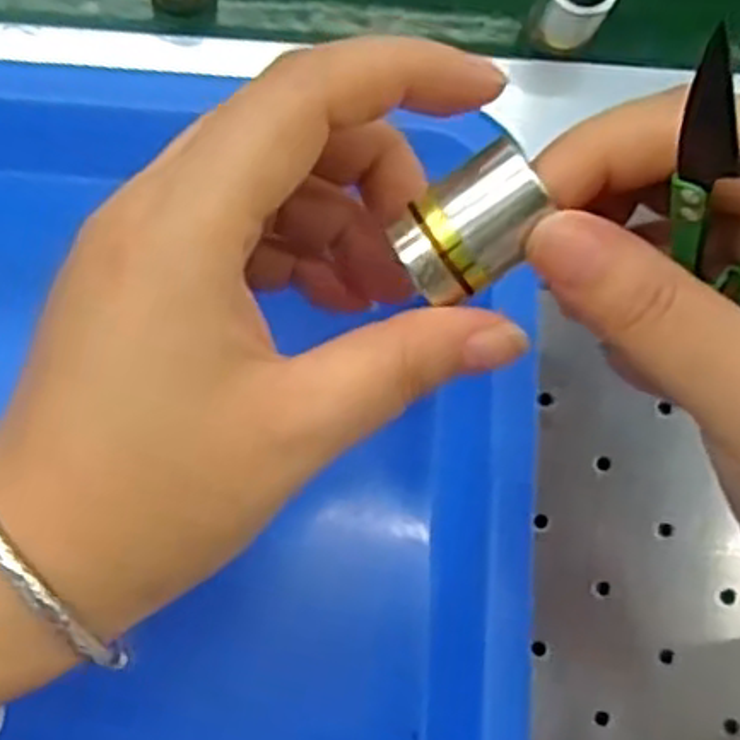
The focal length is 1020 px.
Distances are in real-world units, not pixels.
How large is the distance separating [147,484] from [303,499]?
15.8 centimetres

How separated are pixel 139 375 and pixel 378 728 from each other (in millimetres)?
174

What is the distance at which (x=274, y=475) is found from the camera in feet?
0.623

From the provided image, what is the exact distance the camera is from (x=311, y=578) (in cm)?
32.9

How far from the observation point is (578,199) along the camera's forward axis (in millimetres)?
203

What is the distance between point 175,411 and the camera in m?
0.182

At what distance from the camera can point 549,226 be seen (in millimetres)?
200

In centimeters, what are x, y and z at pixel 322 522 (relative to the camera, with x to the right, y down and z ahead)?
(-1.6, 5.0, 33.1)

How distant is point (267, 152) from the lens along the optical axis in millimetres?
186

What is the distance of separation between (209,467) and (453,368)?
0.174 feet

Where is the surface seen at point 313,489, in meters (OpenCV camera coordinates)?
(-0.019, 0.040, 0.334)

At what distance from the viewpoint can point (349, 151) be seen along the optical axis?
219 millimetres

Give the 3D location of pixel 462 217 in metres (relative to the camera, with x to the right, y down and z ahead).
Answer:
(0.017, -0.029, 0.203)

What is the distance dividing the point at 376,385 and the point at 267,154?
1.88 inches

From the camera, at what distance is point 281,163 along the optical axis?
0.616 feet

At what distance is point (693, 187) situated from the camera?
19.7 cm
